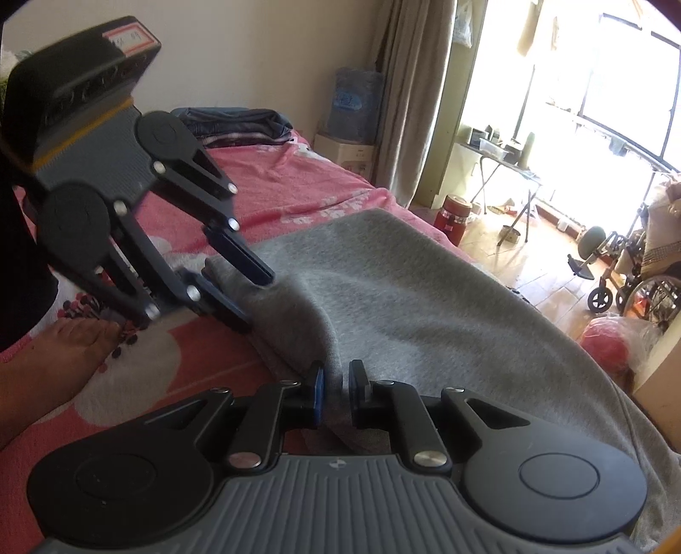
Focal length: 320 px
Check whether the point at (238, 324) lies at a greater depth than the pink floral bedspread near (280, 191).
No.

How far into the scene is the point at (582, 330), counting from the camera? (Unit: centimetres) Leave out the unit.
120.8

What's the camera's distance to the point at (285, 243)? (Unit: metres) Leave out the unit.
0.305

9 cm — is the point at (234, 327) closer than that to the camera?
No.

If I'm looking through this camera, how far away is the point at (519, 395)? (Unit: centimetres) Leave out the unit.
20.5

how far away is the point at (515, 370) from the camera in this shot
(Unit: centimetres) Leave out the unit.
22.2

